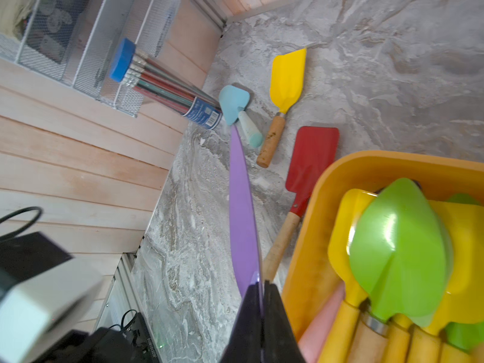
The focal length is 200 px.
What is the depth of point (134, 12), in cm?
46.0
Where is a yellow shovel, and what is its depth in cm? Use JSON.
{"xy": [288, 68], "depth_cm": 33.6}
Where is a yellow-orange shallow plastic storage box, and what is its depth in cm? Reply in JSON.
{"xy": [445, 179], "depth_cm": 16.3}
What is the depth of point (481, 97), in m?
0.19
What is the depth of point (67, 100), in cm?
45.1
